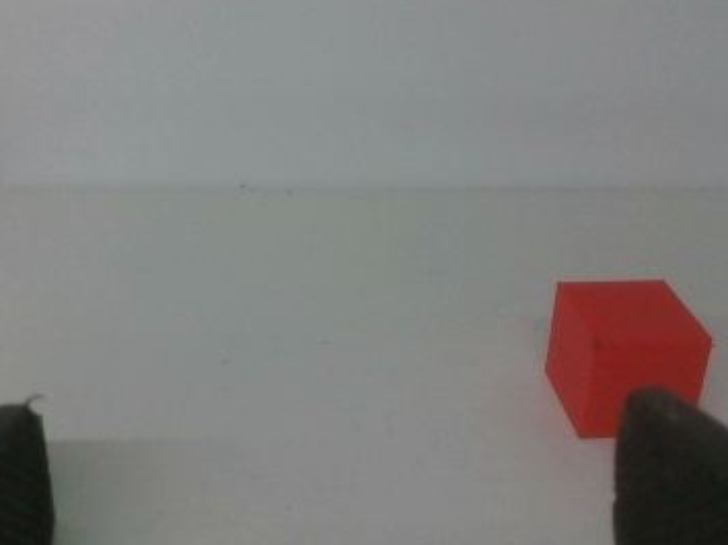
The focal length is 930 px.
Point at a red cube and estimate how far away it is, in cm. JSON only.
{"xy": [626, 356], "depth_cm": 40.1}
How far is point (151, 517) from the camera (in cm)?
37.8
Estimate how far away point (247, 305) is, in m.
0.524
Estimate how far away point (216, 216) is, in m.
0.629
